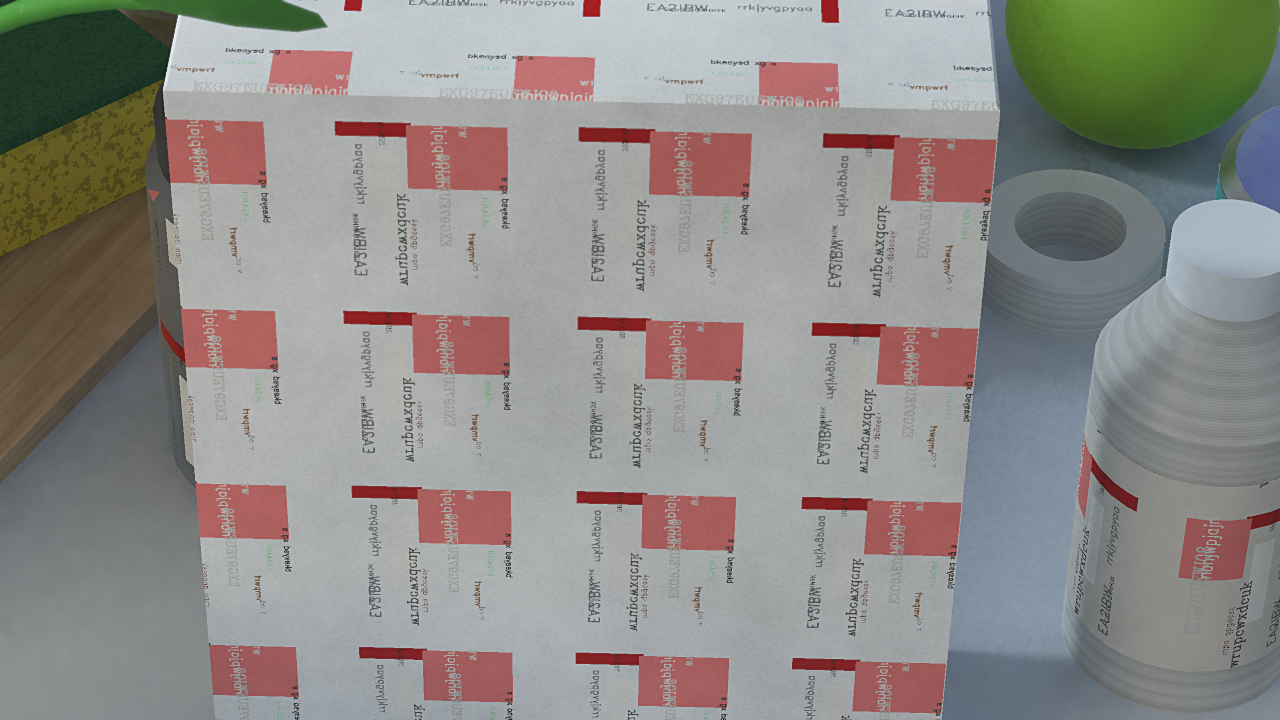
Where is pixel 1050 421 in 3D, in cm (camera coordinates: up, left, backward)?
(-1.7, -11.2, -100.8)

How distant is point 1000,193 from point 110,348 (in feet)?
0.841

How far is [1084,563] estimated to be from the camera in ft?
3.003

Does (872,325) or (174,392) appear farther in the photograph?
(174,392)

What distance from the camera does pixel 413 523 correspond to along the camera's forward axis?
834 millimetres

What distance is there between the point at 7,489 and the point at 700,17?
29.0 centimetres

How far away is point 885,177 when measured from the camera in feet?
2.522

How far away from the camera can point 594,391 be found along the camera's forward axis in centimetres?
80.8

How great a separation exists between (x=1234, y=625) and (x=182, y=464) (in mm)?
278

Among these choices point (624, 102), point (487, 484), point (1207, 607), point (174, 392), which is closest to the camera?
point (624, 102)

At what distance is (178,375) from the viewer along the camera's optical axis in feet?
3.121

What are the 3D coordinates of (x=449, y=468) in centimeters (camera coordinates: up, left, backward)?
(-2.4, 4.3, -82.3)

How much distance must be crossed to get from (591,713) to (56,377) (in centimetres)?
21.2

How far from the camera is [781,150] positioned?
76.5 cm

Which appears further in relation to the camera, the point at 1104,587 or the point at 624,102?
the point at 1104,587

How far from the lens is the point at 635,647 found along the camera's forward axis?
0.858 m

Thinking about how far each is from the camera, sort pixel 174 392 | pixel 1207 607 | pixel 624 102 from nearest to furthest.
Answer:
pixel 624 102 < pixel 1207 607 < pixel 174 392

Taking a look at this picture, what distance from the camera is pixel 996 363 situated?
102.6 centimetres

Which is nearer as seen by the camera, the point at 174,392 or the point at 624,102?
the point at 624,102

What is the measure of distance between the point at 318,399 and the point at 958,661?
20.8 centimetres

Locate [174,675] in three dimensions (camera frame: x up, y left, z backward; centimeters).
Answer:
(-7.9, 11.7, -92.7)

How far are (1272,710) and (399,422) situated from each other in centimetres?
24.9

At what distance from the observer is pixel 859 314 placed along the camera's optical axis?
0.792m
